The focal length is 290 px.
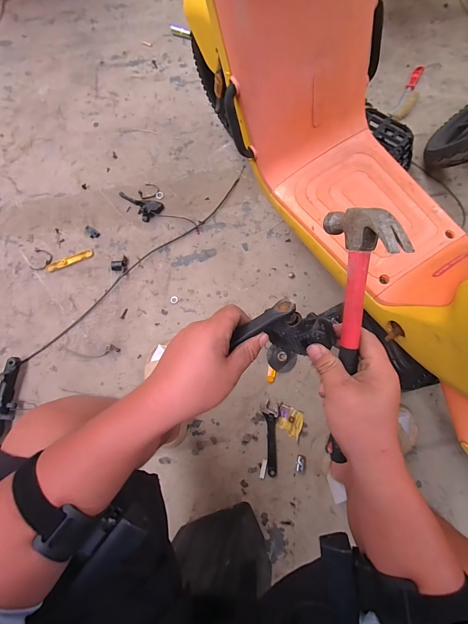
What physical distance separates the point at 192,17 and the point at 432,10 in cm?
119.3

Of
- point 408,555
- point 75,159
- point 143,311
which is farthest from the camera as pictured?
point 75,159

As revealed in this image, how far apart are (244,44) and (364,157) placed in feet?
1.169

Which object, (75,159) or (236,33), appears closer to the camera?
(236,33)

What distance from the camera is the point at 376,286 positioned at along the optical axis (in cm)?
57.8

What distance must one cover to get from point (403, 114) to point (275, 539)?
1475 mm

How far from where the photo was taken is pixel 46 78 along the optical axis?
115.7 centimetres

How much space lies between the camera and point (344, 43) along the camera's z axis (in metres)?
0.526

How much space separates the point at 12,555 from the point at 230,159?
1104mm

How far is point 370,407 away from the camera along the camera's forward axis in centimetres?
26.1

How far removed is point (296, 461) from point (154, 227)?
2.778ft

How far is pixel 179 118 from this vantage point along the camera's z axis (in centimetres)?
108.3

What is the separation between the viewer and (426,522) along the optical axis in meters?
0.238

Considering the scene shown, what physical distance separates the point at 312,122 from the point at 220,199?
0.436 metres

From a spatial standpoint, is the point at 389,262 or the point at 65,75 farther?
the point at 65,75

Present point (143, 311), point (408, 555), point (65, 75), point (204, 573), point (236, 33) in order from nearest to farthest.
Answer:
point (408, 555) < point (236, 33) < point (204, 573) < point (143, 311) < point (65, 75)

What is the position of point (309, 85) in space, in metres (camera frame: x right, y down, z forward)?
(0.145, -0.435, 0.549)

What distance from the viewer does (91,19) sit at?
4.041 ft

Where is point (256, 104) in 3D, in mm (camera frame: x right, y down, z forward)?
(42, -385, 532)

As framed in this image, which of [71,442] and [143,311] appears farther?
[143,311]

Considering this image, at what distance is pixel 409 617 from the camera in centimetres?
22.3

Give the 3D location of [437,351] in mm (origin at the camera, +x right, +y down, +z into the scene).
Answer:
(347, 67, 478)

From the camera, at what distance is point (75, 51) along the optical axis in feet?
3.875
